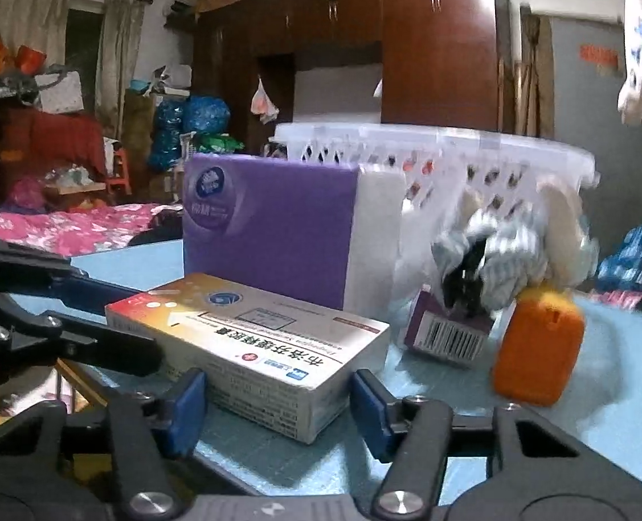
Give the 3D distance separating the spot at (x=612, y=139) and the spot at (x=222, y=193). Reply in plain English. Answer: Straight-line distance, the spot at (x=612, y=139) to the spot at (x=222, y=193): 2.74 m.
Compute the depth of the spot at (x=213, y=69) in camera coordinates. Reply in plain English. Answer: Along the camera's viewing axis, the spot at (x=213, y=69) is 3.36 m out.
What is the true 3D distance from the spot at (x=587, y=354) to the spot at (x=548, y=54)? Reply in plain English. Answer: The Euclidean distance from the spot at (x=587, y=354) to the spot at (x=548, y=54) measures 2.78 m.
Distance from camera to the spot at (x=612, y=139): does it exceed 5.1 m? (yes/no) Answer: no
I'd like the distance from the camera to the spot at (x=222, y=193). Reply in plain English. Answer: The z-distance from the camera to the spot at (x=222, y=193) is 0.24 m.
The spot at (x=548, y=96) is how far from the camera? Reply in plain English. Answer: The camera depth at the spot at (x=548, y=96) is 2.32 m.
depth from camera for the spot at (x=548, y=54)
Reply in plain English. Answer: In this image, the depth of the spot at (x=548, y=54) is roughly 2.25 m.
